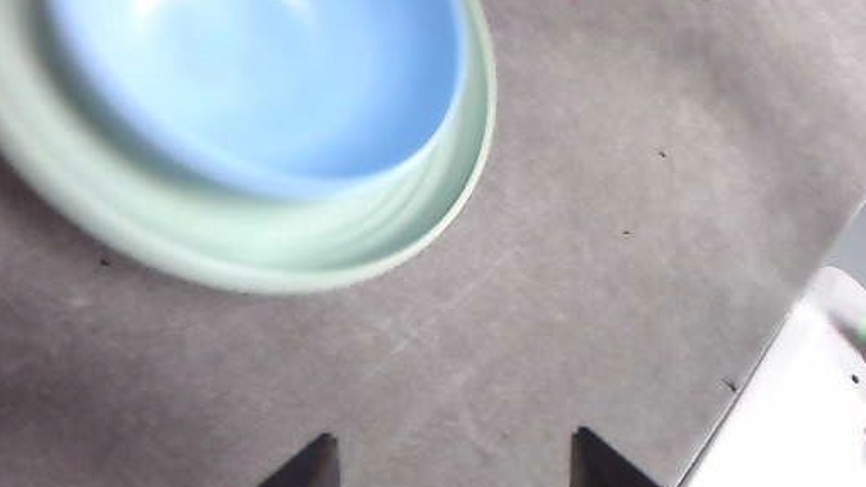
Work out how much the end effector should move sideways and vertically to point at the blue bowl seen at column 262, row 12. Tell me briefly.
Approximately 8.4 cm left and 5.8 cm up.

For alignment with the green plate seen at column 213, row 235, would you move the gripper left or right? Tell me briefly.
My answer: left.

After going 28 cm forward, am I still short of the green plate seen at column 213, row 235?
No

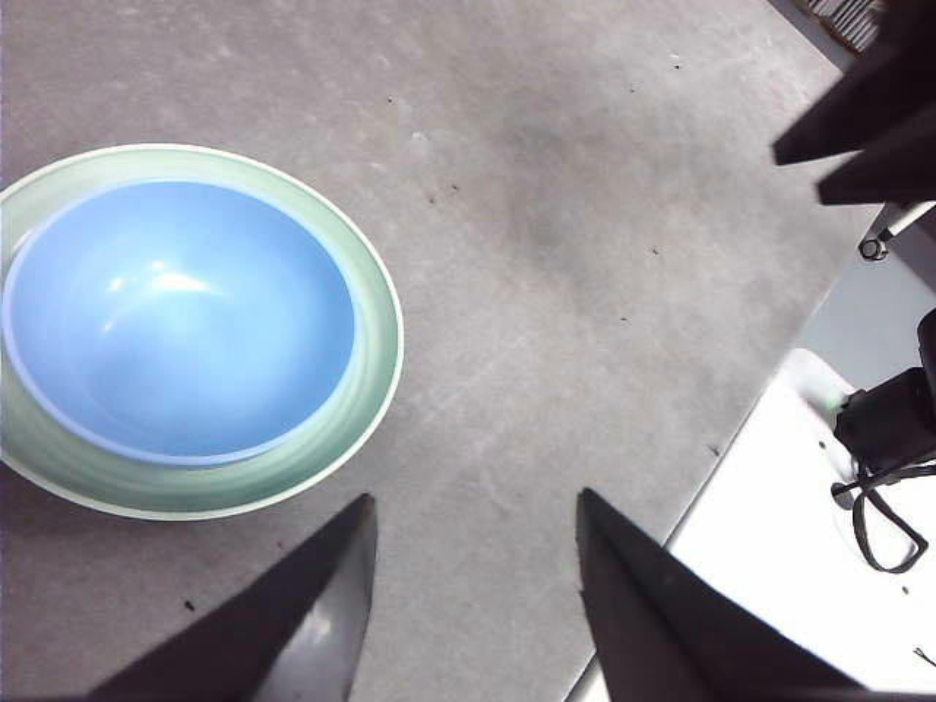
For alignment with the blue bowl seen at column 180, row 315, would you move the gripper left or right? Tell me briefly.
My answer: left.

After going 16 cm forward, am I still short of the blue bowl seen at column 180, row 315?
Yes

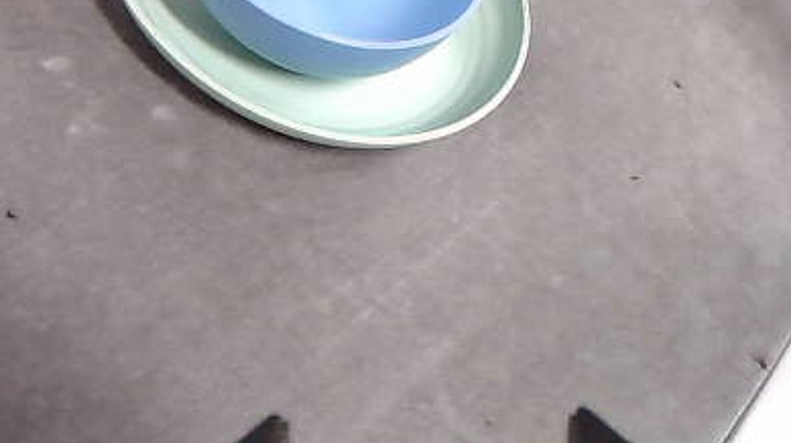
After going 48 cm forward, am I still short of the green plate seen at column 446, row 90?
No

